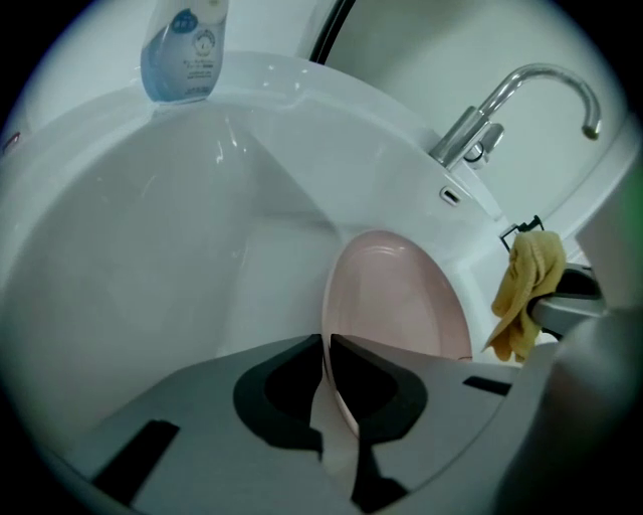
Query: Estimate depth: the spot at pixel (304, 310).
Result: About 15 centimetres
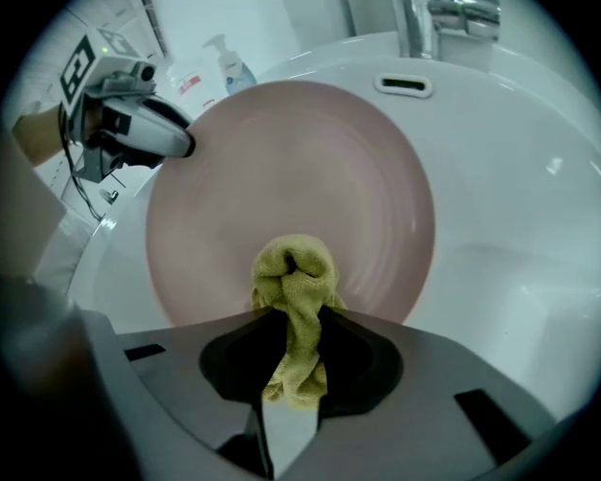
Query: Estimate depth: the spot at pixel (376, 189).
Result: About 11 centimetres
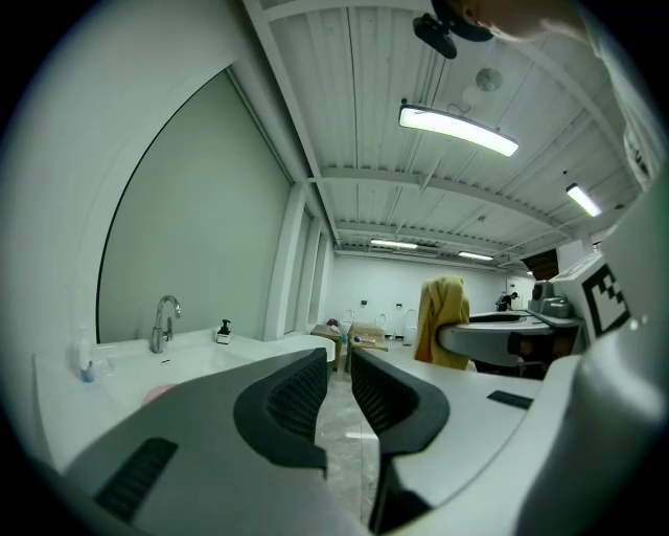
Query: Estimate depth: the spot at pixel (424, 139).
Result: About 139 centimetres
